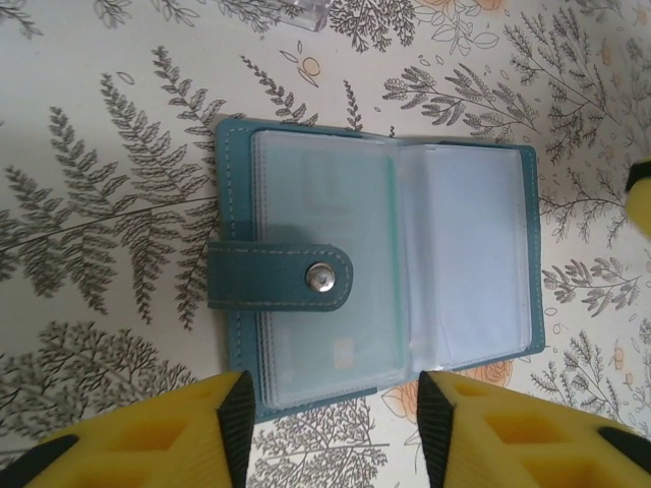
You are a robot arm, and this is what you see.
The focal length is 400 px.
To grasp the holder, what opening width is needed? Don't use digits.
Four inches
